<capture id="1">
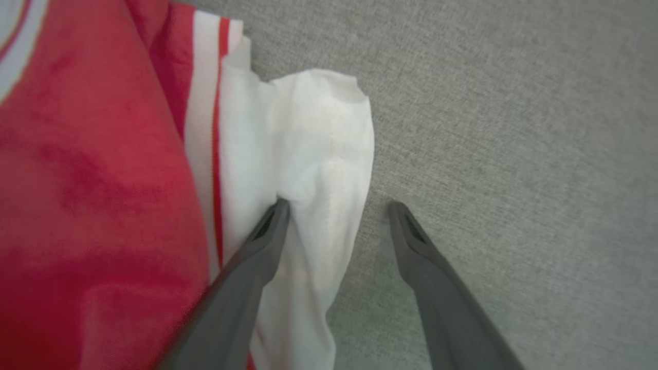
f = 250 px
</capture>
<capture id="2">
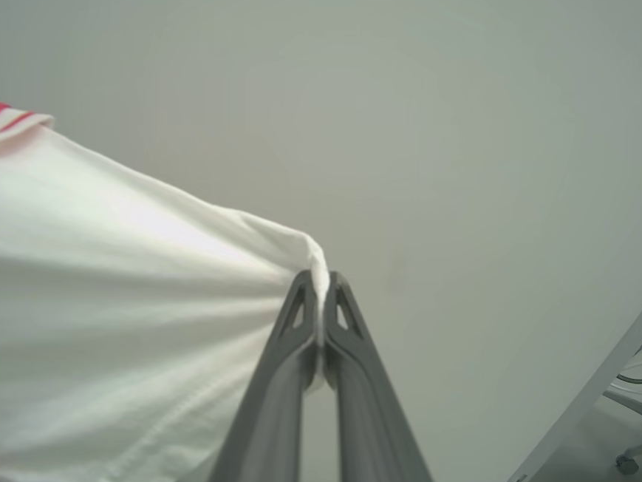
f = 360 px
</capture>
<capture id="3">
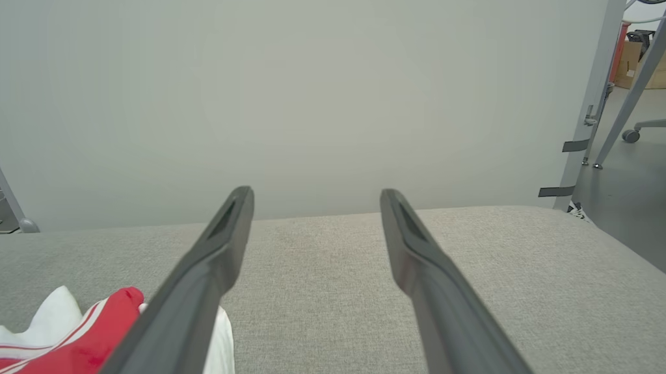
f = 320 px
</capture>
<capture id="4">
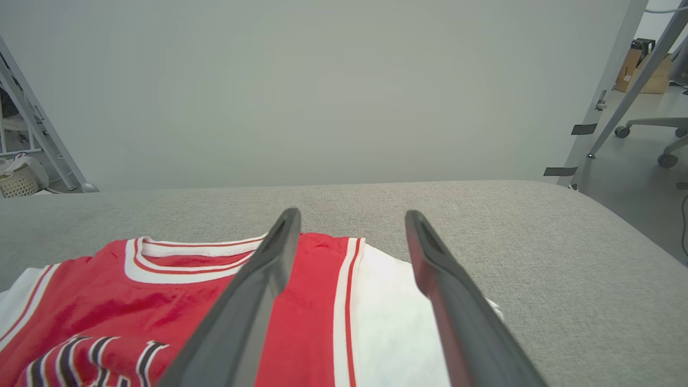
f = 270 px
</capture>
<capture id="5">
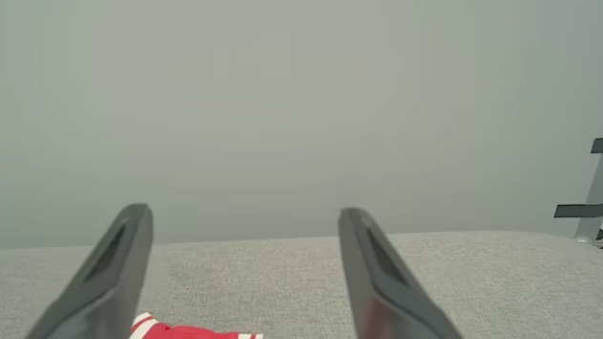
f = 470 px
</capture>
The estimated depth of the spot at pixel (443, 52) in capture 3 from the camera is 48.8 centimetres.
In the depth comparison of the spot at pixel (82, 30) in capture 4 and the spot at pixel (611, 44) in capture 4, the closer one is the spot at pixel (611, 44) in capture 4.
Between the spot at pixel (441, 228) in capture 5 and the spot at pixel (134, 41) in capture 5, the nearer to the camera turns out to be the spot at pixel (134, 41) in capture 5.
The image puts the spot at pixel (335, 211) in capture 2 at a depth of 37.2 centimetres.
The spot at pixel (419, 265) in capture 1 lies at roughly 7.8 centimetres from the camera.
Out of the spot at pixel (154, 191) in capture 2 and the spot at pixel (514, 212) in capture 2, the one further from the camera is the spot at pixel (514, 212) in capture 2.
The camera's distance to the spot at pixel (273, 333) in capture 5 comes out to 31.7 centimetres.
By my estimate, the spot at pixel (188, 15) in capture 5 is 49.7 centimetres from the camera.
